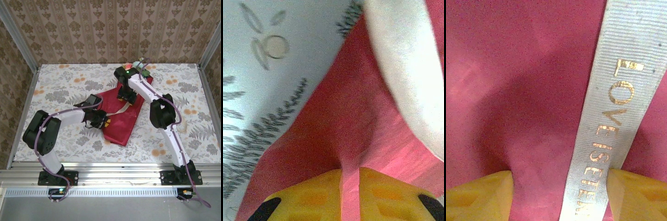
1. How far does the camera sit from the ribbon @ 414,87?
roughly 7.5 cm
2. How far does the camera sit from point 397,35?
roughly 6.1 cm
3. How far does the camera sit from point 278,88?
roughly 6.6 cm
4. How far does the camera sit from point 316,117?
roughly 7.7 cm
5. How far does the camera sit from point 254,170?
roughly 8.9 cm
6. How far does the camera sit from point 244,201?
roughly 10.0 cm
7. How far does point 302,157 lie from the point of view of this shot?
roughly 8.5 cm
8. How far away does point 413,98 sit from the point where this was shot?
roughly 7.9 cm
